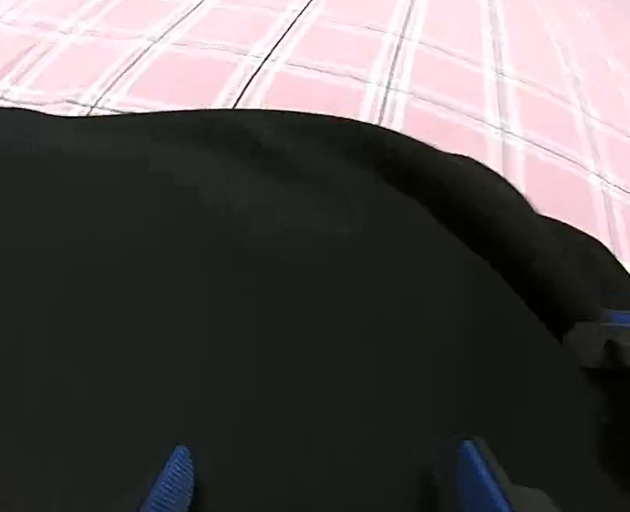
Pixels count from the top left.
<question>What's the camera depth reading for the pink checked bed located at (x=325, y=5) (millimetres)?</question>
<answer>348 millimeters</answer>
